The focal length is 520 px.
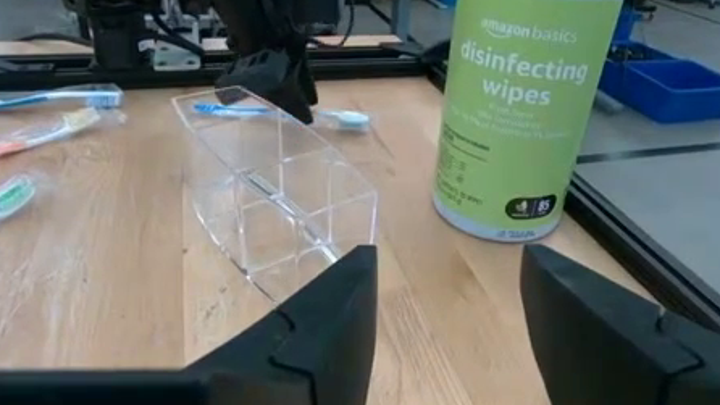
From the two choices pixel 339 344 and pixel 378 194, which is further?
pixel 378 194

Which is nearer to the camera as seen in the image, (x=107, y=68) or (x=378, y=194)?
(x=378, y=194)

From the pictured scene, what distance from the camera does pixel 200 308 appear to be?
12.76 inches

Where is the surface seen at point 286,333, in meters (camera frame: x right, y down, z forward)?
(-0.009, 0.017, 0.069)

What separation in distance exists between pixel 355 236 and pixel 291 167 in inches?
4.49

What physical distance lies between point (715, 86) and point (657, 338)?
10.616 feet

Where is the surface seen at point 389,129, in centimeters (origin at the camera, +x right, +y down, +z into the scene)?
(3.2, -7.7, 54.5)

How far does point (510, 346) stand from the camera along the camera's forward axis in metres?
0.306

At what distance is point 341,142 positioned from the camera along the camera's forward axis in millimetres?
516

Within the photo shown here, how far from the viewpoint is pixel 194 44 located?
0.616 metres

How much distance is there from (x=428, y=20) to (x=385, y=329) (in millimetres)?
3477

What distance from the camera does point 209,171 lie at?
456mm

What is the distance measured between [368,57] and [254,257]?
0.409 metres

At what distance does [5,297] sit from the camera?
1.068 feet

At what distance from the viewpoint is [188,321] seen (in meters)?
0.315

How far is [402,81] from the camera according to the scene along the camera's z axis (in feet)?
2.186

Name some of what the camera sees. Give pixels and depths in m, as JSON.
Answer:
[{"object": "cup", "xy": [280, 189], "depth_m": 0.431}]

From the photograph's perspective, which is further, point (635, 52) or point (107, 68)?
point (635, 52)
